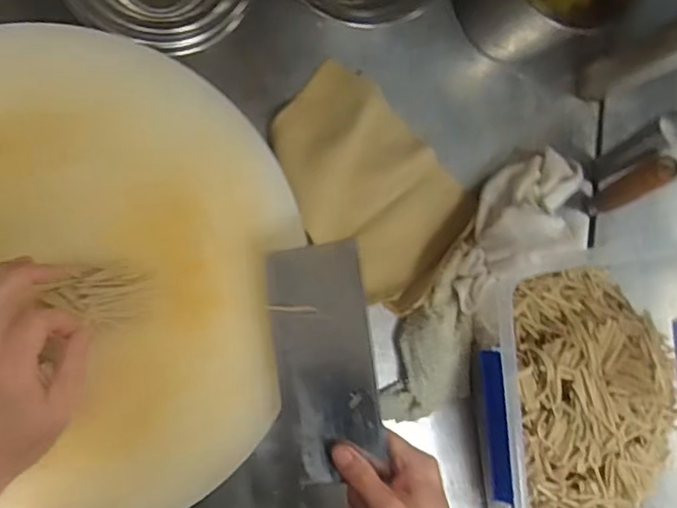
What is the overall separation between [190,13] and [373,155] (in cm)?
21.5

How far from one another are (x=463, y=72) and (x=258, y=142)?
0.921ft

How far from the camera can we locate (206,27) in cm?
52.4

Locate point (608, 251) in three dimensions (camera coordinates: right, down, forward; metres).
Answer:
(0.299, 0.001, 0.694)

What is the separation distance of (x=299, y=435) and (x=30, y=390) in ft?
0.747

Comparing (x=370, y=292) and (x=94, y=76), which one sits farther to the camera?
(x=370, y=292)

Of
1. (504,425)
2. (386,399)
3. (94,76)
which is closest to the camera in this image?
(94,76)

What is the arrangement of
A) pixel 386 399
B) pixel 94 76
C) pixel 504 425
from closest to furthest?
pixel 94 76 → pixel 504 425 → pixel 386 399

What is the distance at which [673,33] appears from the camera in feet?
1.984

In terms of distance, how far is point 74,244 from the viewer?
477 millimetres

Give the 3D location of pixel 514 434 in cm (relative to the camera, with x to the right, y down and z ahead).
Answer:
(16.3, 17.1, 55.1)

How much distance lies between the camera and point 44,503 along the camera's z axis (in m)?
0.438

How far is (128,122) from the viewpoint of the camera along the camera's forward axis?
477 mm

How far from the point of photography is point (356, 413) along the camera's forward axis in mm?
478

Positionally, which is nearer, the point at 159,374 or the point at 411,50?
the point at 159,374

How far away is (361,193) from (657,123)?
28.0 centimetres

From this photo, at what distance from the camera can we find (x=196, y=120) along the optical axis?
484mm

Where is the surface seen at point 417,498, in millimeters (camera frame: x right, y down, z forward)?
(61, 193, 446)

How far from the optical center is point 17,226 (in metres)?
0.459

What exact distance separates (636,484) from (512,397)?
17.3 centimetres

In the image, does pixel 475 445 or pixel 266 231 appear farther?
pixel 475 445

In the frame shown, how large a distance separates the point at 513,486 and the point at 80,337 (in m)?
0.418

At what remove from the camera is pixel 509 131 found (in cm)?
66.0
